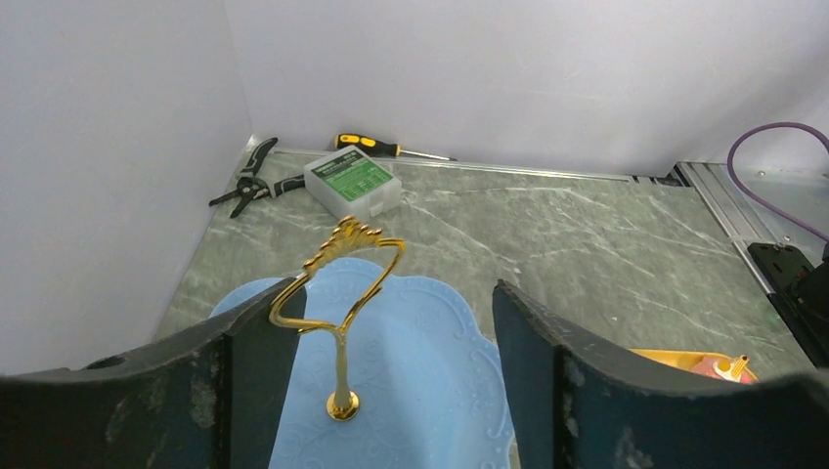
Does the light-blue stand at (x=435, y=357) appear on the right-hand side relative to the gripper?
yep

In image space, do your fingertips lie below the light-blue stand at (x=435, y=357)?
nope

